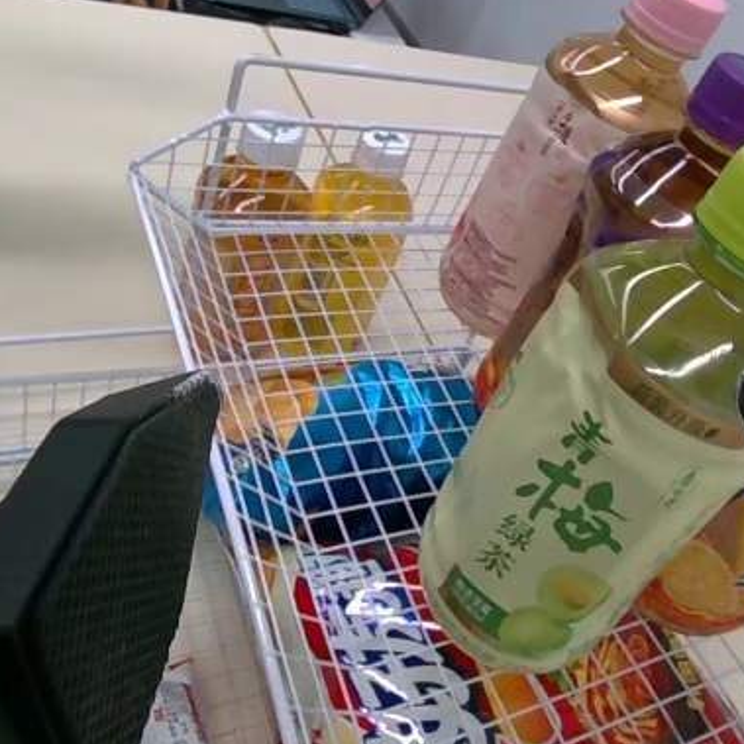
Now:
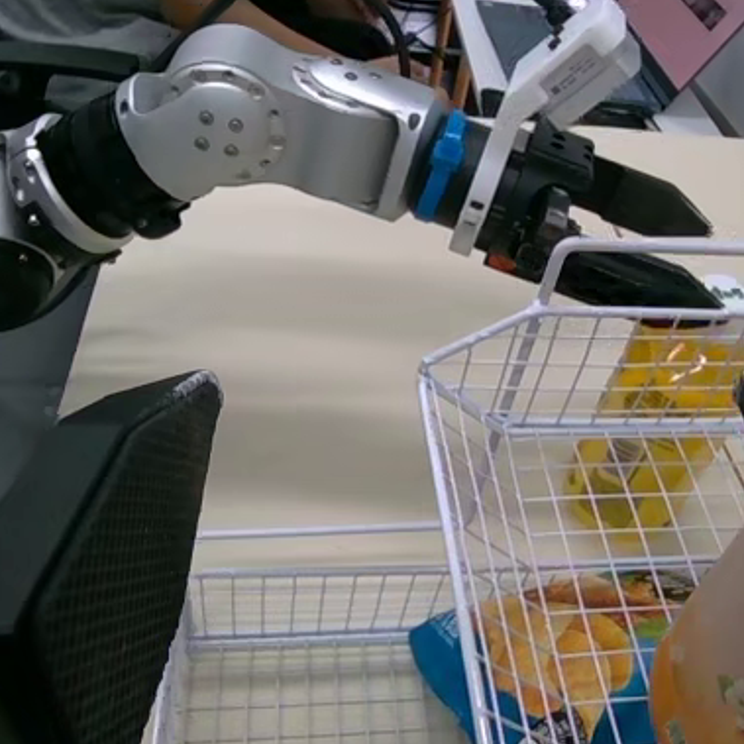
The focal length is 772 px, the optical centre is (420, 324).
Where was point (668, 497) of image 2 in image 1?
[357, 313]
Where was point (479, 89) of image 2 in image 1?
out of view
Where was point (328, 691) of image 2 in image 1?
hidden
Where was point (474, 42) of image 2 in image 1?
out of view
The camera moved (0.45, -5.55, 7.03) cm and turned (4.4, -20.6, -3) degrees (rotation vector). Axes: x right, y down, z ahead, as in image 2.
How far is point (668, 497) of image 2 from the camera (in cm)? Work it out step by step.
Same point in image 1: (357, 313)
Lens distortion: small
Corrected for the turn = (357, 313) rotated by (-4.4, 20.6, 3) degrees = (640, 378)
Shift in y = 378 - 497 = -119 px
Pixels from centre = 378 - 324 = 54 px
Depth = (focal length * move down - pixels from centre * move ahead) / shift = (772 * (-5.55) - 54 * 7.03) / (-119) = (-4284.6 - 379.62) / (-119) = -4664.22 / (-119) = 39.2 cm
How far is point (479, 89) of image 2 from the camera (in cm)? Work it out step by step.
Same point in image 1: out of view, so can't triangulate
Depth by eye ~ 113.3 cm
